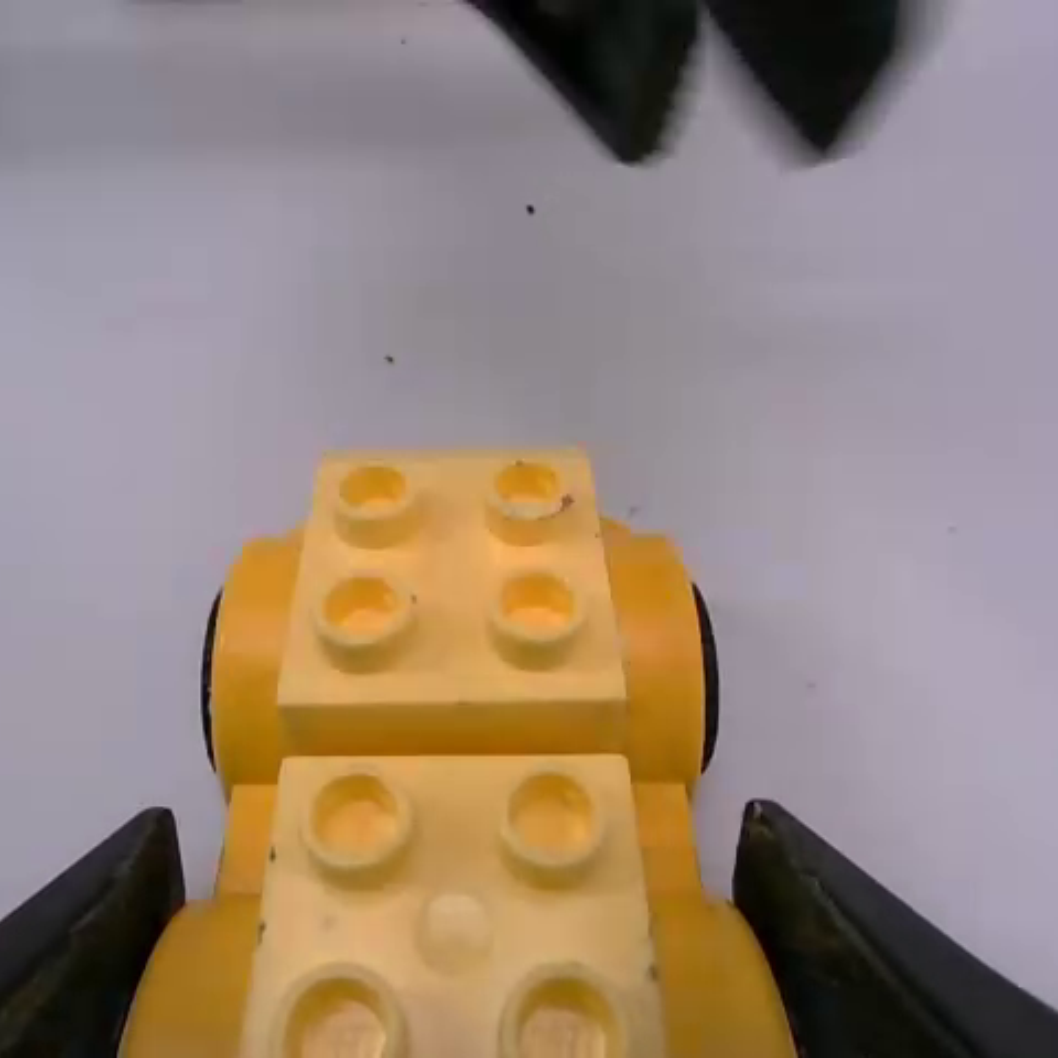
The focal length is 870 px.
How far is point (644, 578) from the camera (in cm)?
10.1
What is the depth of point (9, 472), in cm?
16.5
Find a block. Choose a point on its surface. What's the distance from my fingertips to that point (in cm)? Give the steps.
Where the fingertips would meet: at (463, 856), depth ~ 9.5 cm
Block: at (457, 913), depth ~ 6.9 cm
Forward = object depth - fingertip depth = 6.9 - 9.5 = -2.6 cm
Right of the fingertips ~ -0.1 cm
Down from the fingertips ~ -0.5 cm
Straight-line distance = sqrt(forward**2 + right**2 + down**2) = sqrt((-2.6)**2 + (-0.1)**2 + (-0.5)**2) = 2.6 cm
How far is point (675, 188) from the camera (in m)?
0.23
